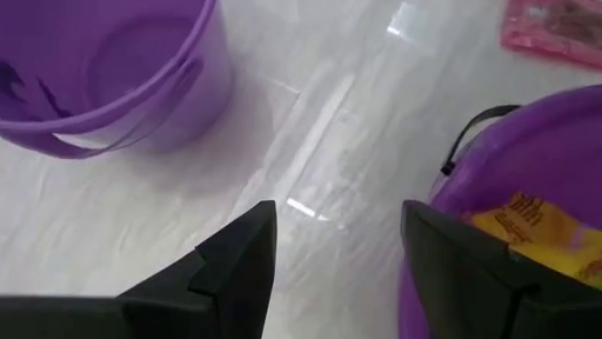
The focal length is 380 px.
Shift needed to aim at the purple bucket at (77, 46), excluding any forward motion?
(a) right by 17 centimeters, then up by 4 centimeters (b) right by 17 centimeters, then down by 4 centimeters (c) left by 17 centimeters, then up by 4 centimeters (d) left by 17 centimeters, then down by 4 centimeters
c
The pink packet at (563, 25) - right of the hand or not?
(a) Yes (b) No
a
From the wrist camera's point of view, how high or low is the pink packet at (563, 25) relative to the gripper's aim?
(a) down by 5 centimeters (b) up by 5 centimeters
b
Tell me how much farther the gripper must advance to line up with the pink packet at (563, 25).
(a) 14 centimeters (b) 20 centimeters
b
